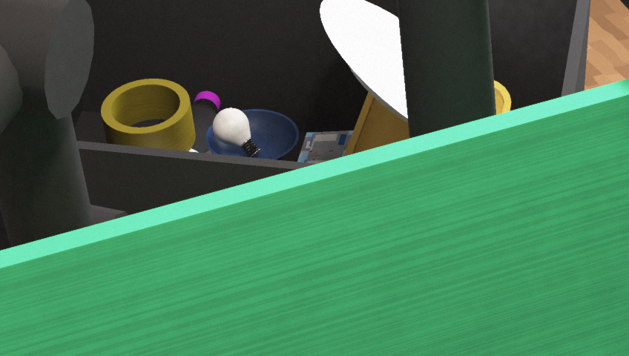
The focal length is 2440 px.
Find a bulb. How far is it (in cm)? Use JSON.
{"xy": [234, 130], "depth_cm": 258.2}
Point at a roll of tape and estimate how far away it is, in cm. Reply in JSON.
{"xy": [146, 107], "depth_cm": 269.4}
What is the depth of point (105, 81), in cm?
285.8
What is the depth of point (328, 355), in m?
1.935
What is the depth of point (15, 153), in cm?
216.8
